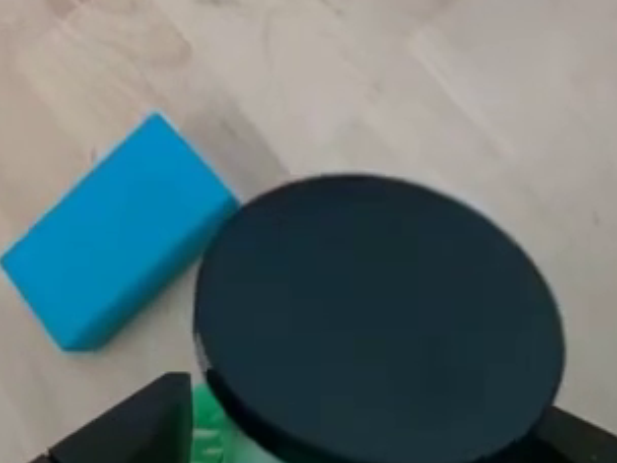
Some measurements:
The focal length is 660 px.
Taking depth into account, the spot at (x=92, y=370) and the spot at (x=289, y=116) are 96 mm apart.
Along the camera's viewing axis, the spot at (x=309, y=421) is 67 mm out.
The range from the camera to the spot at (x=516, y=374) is 74 mm.
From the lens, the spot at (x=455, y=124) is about 193 mm away.
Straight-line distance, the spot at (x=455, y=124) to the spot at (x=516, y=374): 129 mm.
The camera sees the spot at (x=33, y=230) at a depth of 185 mm.
